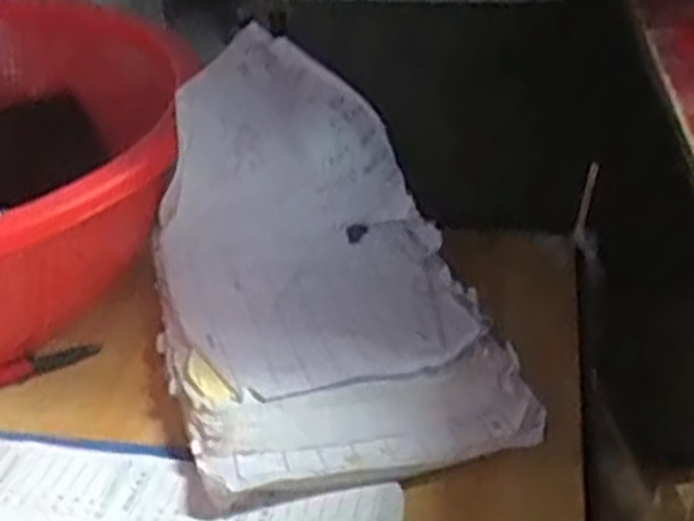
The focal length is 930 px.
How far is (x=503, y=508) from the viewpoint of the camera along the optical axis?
0.48 meters

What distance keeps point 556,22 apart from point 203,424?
321 millimetres

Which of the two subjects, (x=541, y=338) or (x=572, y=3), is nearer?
(x=572, y=3)

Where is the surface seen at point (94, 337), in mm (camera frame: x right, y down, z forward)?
(-164, 50, 616)

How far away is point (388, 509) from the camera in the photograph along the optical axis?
0.47m

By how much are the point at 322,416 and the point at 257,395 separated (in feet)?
0.14

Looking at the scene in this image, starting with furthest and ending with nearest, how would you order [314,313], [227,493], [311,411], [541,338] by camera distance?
1. [541,338]
2. [314,313]
3. [311,411]
4. [227,493]

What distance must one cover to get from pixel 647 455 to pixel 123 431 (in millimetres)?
450

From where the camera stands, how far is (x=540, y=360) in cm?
70.1

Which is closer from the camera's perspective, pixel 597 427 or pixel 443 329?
pixel 443 329

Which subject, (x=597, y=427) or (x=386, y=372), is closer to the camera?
(x=386, y=372)

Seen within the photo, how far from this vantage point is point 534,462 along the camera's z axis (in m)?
0.50

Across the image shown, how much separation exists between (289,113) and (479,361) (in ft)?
0.67

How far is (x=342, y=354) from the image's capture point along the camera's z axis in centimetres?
56.9

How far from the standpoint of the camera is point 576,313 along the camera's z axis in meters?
0.70

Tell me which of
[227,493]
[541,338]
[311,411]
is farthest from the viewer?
[541,338]

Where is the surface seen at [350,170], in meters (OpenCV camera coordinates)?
(0.002, -0.062, 0.647)

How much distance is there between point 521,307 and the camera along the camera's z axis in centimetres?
71.2

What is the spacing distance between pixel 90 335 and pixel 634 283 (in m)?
0.40

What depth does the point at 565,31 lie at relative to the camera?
564 millimetres

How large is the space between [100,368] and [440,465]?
229mm

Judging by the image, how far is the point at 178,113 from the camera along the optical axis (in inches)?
21.37

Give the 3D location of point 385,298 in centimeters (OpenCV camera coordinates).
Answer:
(2.5, 2.5, 61.1)
